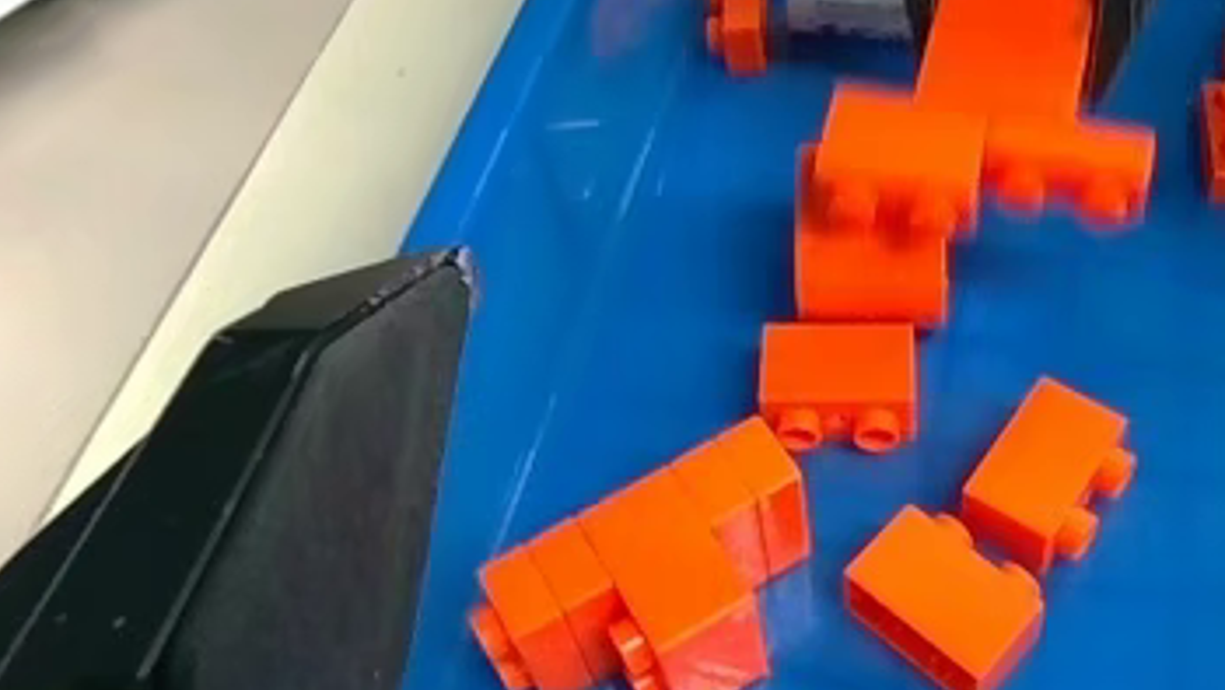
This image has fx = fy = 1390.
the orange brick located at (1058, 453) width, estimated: 2 cm.
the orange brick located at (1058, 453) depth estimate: 25 cm.
